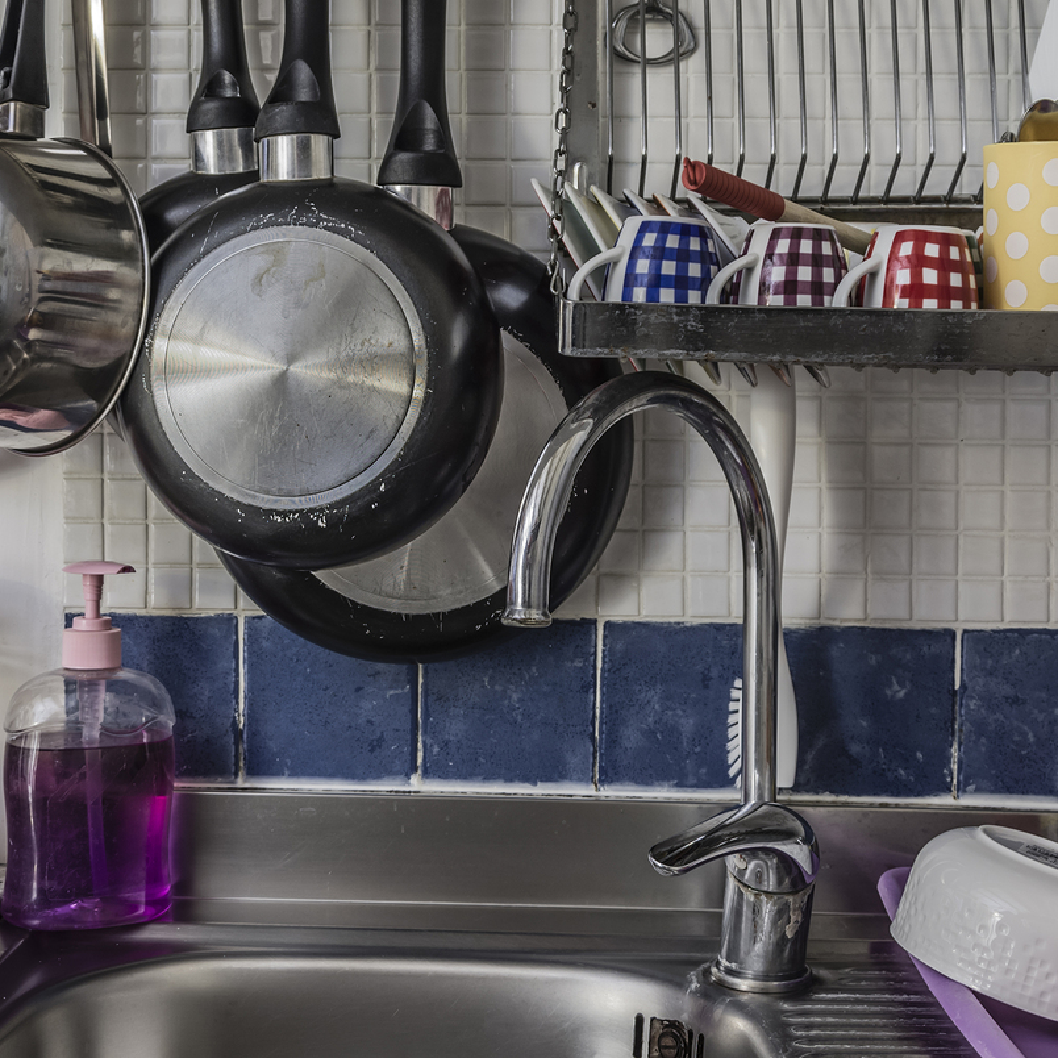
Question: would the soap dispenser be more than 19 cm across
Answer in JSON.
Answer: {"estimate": false}

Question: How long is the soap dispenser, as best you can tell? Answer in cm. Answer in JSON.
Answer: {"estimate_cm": 20.1}

